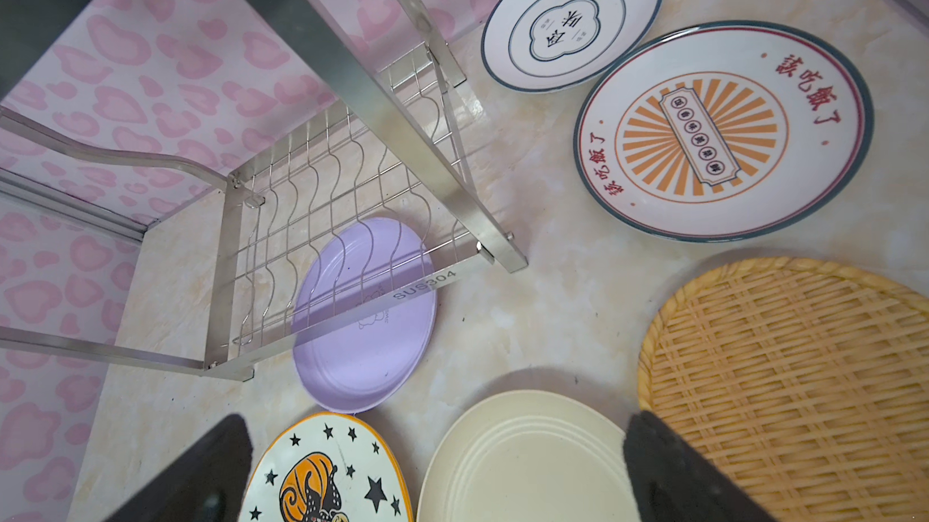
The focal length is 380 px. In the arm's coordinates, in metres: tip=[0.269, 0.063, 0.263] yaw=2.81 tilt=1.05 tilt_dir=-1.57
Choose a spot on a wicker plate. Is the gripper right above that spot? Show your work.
Wicker plate: at (808, 371)
Where the gripper would land: (593, 435)
Gap right in the image ≈ 0.133 m
Gap up in the image ≈ 0.032 m
Image right, in the arm's axes = (cos(yaw), sin(yaw)) = (cos(2.81), sin(2.81)) = (-0.946, 0.326)
Image up, in the arm's axes = (-sin(yaw), cos(yaw)) = (-0.326, -0.946)
Move = gap right × image right + gap up × image up = 0.133 × (-0.946, 0.326) + 0.032 × (-0.326, -0.946) = (-0.136, 0.013) m
Target = tip + move = (0.269, 0.063) + (-0.136, 0.013) = (0.133, 0.076) m
Distance to move = √((-0.136)² + 0.013²) = 0.137 m
Lined up (within 0.02 m)? 0.137 ≥ 0.02, so no
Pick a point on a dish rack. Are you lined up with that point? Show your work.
Dish rack: at (397, 114)
Where the gripper would land: (593, 435)
Gap right in the image ≈ -0.021 m
Gap up in the image ≈ 0.116 m
Image right, in the arm's axes = (cos(yaw), sin(yaw)) = (cos(2.81), sin(2.81)) = (-0.946, 0.326)
Image up, in the arm's axes = (-sin(yaw), cos(yaw)) = (-0.326, -0.946)
Move = gap right × image right + gap up × image up = -0.021 × (-0.946, 0.326) + 0.116 × (-0.326, -0.946) = (-0.018, -0.117) m
Target = tip + move = (0.269, 0.063) + (-0.018, -0.117) = (0.251, -0.054) m
Distance to move = √((-0.018)² + (-0.117)²) = 0.118 m
Lined up (within 0.02 m)? 0.118 ≥ 0.02, so no
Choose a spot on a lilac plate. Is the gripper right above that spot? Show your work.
Lilac plate: at (355, 364)
Where the gripper would land: (593, 435)
Gap right in the image ≈ -0.238 m
Gap up in the image ≈ 0.067 m
Image right, in the arm's axes = (cos(yaw), sin(yaw)) = (cos(2.81), sin(2.81)) = (-0.946, 0.326)
Image up, in the arm's axes = (-sin(yaw), cos(yaw)) = (-0.326, -0.946)
Move = gap right × image right + gap up × image up = -0.238 × (-0.946, 0.326) + 0.067 × (-0.326, -0.946) = (0.203, -0.141) m
Target = tip + move = (0.269, 0.063) + (0.203, -0.141) = (0.472, -0.078) m
Distance to move = √(0.203² + (-0.141)²) = 0.247 m
Lined up (within 0.02 m)? 0.247 ≥ 0.02, so no
